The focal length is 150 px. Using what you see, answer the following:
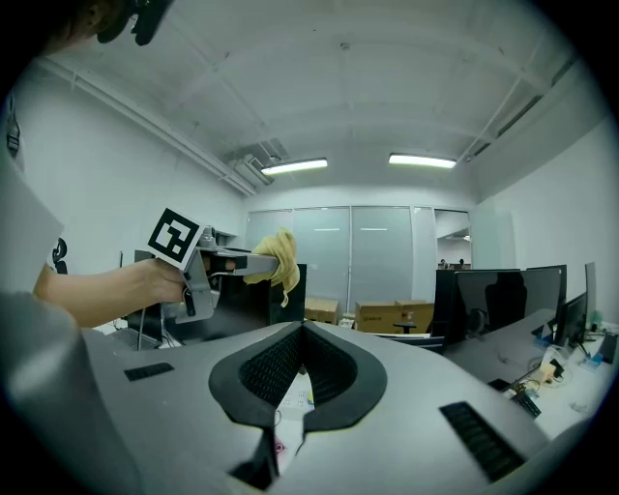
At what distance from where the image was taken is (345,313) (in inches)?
99.68

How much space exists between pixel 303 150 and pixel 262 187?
4.239ft

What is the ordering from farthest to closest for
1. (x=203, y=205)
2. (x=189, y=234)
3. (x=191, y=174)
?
(x=203, y=205), (x=191, y=174), (x=189, y=234)

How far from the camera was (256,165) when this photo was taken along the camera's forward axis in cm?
259.5

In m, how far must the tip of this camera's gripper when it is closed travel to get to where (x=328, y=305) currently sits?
2.46

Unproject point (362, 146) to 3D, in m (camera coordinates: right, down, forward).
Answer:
(1.121, -2.116, 2.568)

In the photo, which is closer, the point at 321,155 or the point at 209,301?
the point at 209,301

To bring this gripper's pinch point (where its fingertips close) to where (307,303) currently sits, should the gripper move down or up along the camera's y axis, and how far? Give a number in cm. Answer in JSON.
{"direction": "down", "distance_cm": 90.7}

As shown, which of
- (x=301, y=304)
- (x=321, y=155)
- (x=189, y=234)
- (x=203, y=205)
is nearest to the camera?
(x=189, y=234)

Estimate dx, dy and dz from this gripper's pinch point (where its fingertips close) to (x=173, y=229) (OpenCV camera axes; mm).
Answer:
(-153, -75, 30)

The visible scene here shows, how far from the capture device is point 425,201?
2.38m

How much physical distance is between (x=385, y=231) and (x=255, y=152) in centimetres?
315.5

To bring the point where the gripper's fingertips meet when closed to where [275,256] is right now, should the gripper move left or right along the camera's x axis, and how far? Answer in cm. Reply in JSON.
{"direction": "left", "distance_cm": 4.9}

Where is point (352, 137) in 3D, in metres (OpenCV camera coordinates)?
(0.865, -2.157, 2.382)

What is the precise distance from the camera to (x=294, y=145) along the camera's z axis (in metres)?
2.72

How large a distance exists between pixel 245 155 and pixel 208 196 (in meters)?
1.24

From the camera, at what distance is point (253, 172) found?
2.78 meters

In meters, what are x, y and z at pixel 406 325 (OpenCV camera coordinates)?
(1.000, 0.783, 1.217)

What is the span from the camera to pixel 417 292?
227.9cm

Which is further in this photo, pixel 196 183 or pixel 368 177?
pixel 368 177

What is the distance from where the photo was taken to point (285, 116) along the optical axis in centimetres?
196.6

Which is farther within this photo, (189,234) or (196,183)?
(196,183)

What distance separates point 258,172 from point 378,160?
256.7 cm

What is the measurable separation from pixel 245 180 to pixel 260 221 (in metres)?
1.01

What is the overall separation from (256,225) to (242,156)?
1.63m

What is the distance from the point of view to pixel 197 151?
1700mm

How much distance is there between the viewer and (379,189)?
8.630 feet
